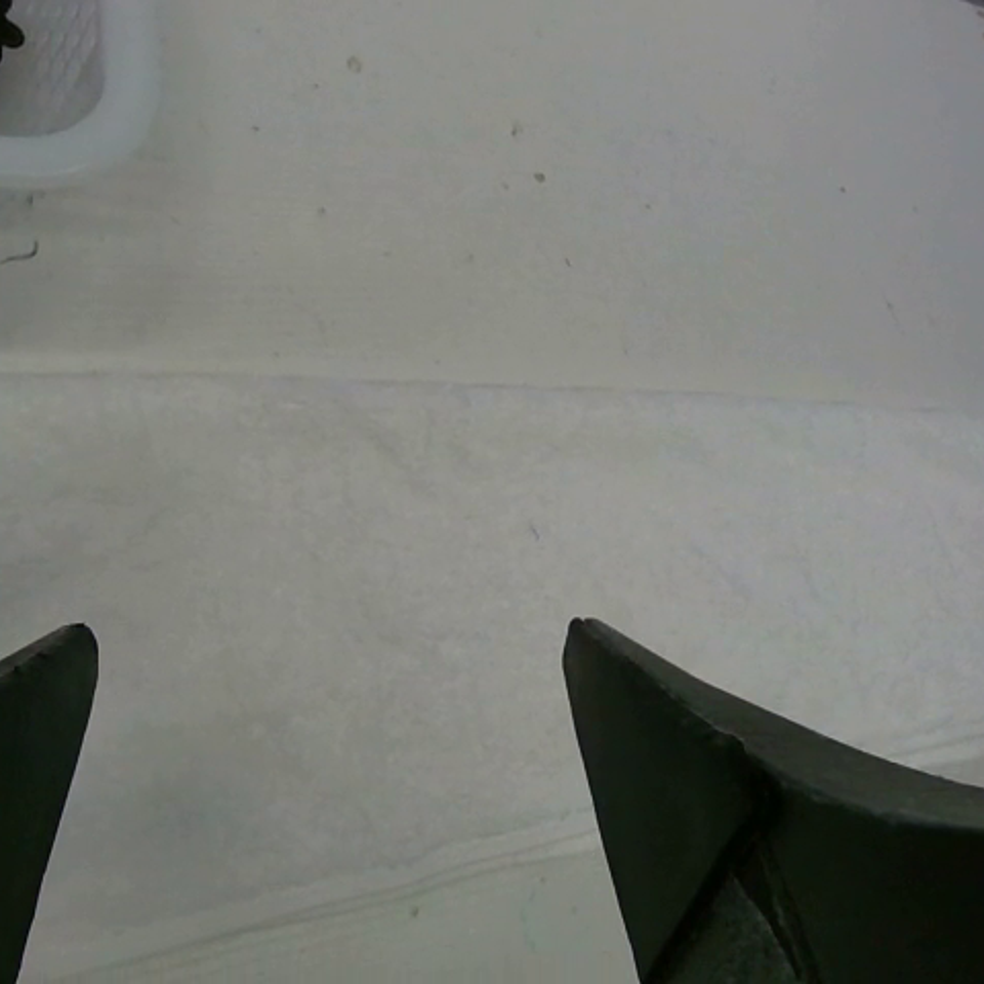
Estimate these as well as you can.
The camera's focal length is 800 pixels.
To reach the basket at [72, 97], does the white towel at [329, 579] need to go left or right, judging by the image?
left
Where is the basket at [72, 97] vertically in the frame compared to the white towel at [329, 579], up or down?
up
